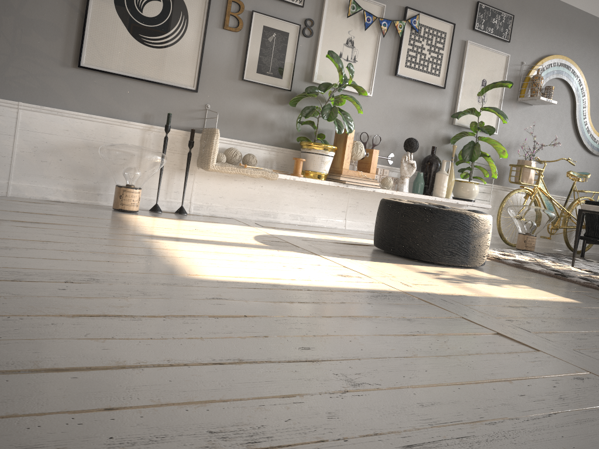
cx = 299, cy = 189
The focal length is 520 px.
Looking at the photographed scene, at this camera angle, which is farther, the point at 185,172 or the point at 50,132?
the point at 185,172

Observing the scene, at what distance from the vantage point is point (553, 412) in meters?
1.09

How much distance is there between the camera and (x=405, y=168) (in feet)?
14.7

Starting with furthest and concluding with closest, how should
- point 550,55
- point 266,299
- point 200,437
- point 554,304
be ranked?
1. point 550,55
2. point 554,304
3. point 266,299
4. point 200,437

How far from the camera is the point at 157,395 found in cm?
90

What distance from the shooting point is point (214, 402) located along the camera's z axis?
2.97 ft

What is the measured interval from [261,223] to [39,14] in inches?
79.2

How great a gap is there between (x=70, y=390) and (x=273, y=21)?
3.51m

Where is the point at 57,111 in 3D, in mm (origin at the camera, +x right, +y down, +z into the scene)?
(-1571, -502, 3361)

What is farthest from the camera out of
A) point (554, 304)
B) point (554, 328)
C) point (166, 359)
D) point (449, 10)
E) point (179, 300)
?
point (449, 10)

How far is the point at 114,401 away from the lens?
0.86 m

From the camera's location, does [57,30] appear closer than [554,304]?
No

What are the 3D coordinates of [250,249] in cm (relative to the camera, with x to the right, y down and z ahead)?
(-25, 31, 260)

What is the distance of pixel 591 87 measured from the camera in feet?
19.0

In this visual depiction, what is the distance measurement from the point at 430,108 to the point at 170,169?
246cm

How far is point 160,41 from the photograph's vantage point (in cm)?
361

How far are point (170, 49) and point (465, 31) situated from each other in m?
2.82

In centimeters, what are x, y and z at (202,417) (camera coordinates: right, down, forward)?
(-16, 37, 85)

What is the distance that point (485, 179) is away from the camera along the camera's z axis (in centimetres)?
519

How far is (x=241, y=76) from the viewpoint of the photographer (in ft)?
12.9

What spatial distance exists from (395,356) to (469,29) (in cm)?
432

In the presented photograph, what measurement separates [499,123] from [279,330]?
14.7 feet

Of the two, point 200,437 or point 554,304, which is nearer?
point 200,437
